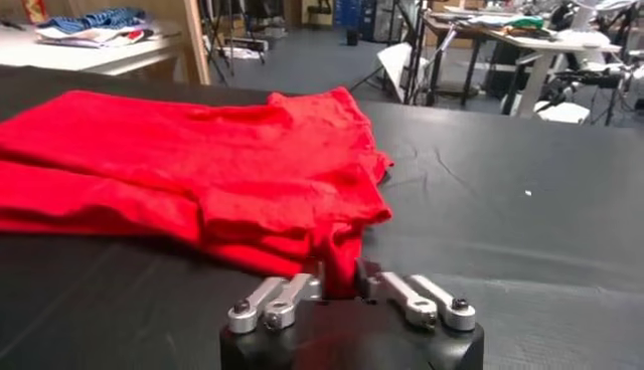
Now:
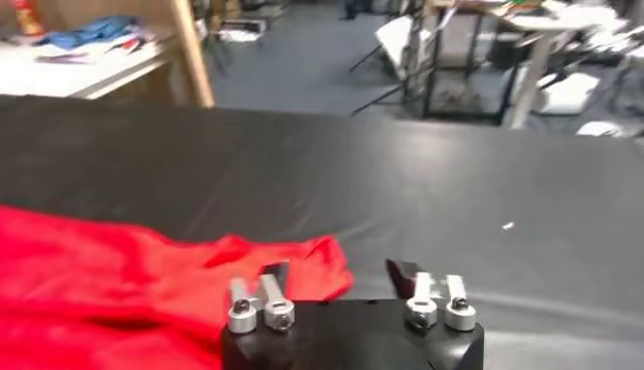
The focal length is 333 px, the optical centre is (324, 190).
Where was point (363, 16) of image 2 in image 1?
[364, 43]
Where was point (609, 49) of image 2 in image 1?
[607, 69]
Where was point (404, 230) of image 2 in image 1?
[417, 191]
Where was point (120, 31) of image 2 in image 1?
[127, 21]
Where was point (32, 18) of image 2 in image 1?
[40, 7]
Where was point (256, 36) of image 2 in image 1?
[259, 54]
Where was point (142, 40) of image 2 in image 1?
[148, 32]
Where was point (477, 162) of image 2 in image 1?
[488, 141]
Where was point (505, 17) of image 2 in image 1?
[507, 36]
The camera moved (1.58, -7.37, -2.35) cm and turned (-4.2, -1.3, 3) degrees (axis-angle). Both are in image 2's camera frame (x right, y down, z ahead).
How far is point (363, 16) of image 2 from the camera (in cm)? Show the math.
Same point in image 1: (364, 43)
Lens distortion: small
Corrected for the turn = (364, 43) rotated by (4.2, 1.3, -3) degrees = (365, 10)
Parallax in y = 10 - 16 = -6 px, too small to triangulate
Depth ~ 532.8 cm
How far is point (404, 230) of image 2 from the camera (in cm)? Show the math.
Same point in image 1: (417, 191)
Lens distortion: small
Corrected for the turn = (417, 191) rotated by (4.2, 1.3, -3) degrees = (425, 161)
Parallax in y = 161 - 230 = -69 px
Pixels from centre = 161 - 190 = -29 px
Depth = (focal length * move down - pixels from centre * move ahead) / parallax = (333 * (-7.37) - (-29) * (-2.35)) / (-69) = (-2454.21 - 68.15) / (-69) = -2522.36 / (-69) = 36.6 cm
